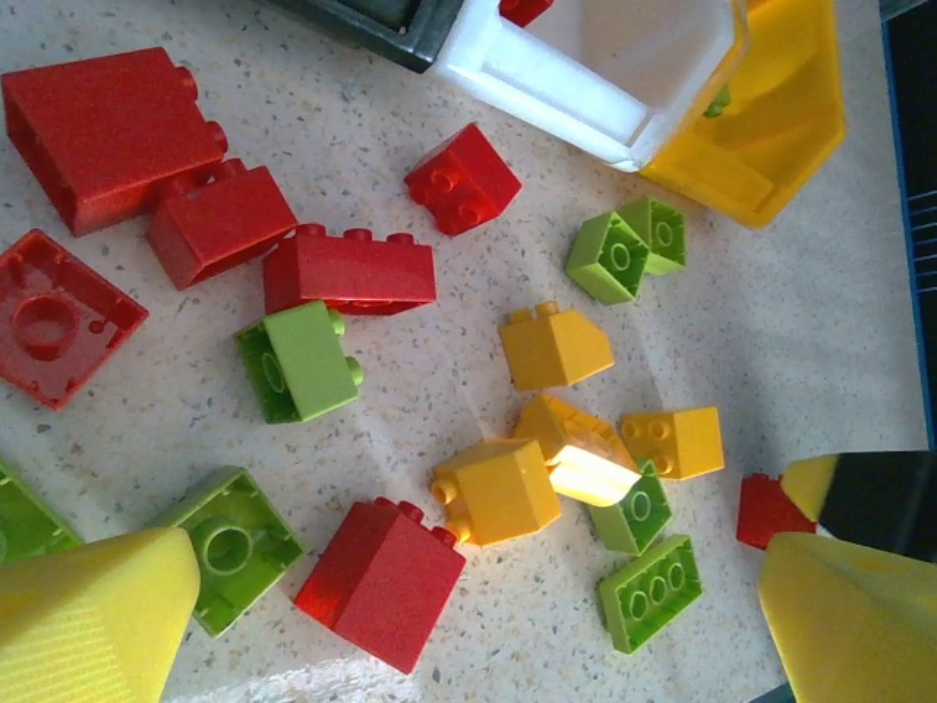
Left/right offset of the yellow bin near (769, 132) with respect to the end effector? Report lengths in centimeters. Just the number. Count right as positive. 17.6
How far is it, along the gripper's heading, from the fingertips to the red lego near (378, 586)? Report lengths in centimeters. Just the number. 5.0
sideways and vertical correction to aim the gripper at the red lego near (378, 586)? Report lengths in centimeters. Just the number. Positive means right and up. (-2.9, -6.5)
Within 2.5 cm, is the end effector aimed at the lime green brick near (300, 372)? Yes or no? No.
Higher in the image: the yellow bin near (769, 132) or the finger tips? The yellow bin near (769, 132).
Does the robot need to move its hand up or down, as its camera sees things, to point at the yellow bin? up
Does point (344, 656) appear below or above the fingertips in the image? Below.
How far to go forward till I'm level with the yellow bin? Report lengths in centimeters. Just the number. 30.1
